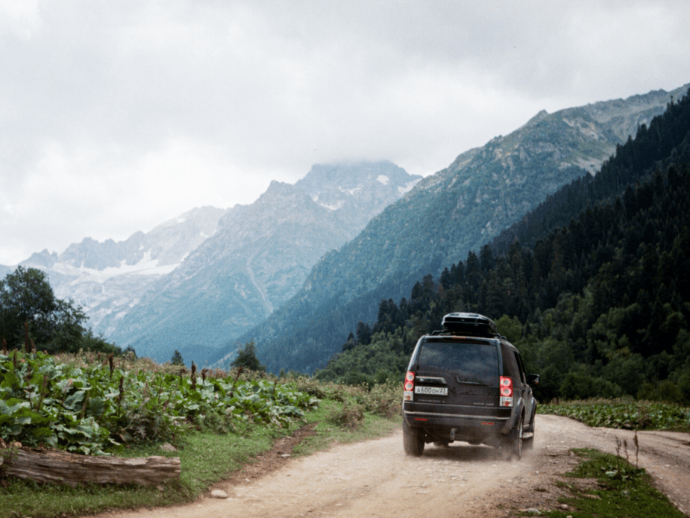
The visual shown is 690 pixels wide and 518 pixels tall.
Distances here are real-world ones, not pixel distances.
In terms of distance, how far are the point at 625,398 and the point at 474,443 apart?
125ft

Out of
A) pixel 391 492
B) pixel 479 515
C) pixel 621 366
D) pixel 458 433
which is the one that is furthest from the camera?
pixel 621 366

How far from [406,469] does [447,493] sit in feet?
7.07

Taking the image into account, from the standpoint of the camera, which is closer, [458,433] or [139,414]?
[139,414]

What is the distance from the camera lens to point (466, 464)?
10848 millimetres

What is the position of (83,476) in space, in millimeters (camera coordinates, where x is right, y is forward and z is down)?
(-3531, 7131, 2945)

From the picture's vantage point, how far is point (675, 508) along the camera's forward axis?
7966mm

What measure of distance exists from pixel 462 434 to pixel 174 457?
5767 mm

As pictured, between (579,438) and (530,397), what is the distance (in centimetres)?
392

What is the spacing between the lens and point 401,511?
7.31 metres

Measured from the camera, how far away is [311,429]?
15482mm

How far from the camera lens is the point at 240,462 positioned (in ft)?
34.3

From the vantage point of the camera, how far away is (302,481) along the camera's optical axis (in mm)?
9405

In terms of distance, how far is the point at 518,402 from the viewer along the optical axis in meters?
11.5

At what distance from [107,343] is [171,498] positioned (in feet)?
199

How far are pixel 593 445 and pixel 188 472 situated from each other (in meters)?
11.0

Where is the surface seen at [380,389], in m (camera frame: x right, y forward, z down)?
(1.49, 22.61, 5.58)

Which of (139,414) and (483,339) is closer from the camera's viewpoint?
(139,414)

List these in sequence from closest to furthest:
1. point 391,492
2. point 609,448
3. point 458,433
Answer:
point 391,492 → point 458,433 → point 609,448

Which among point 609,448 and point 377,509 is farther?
point 609,448

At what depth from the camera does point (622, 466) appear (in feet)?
33.9

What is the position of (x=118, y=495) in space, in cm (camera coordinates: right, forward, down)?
(-303, 705, 316)

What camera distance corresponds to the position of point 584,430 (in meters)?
20.0
